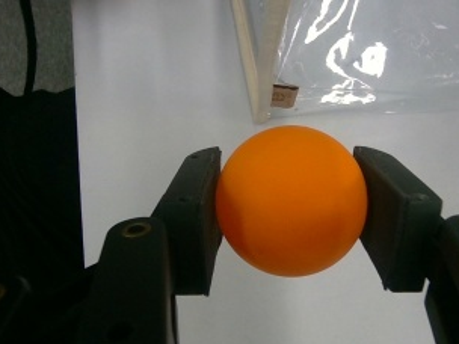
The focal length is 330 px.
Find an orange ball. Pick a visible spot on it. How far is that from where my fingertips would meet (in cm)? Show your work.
Where the fingertips would meet: at (289, 200), depth ≈ 11.2 cm
Orange ball: at (292, 187), depth ≈ 8.5 cm
Ahead = object depth - fingertip depth = 8.5 - 11.2 = -2.7 cm
Right of the fingertips ≈ -0.2 cm
Down from the fingertips ≈ -0.5 cm
Straight-line distance = √(ahead² + right² + down²) = √((-2.7)² + (-0.2)² + (-0.5)²) = 2.8 cm
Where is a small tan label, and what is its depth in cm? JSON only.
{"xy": [284, 92], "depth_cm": 22.3}
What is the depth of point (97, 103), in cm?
29.1
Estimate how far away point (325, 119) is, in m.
0.27
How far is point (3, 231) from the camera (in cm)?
35.8
